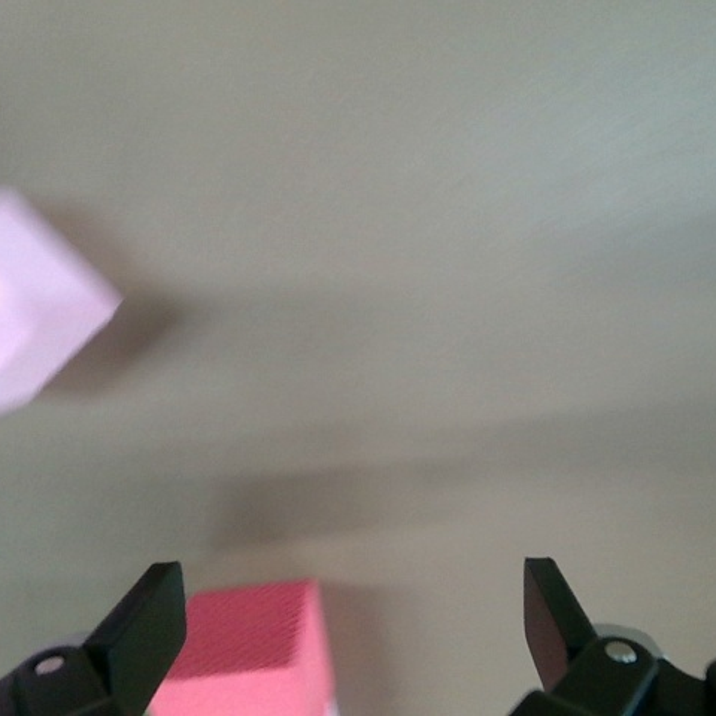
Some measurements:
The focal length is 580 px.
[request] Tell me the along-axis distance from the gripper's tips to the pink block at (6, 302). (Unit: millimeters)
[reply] 33 mm.
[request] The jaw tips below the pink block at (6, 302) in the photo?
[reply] Yes.
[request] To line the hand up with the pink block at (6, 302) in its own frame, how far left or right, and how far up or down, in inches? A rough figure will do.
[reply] Left by 5 in; up by 3 in.
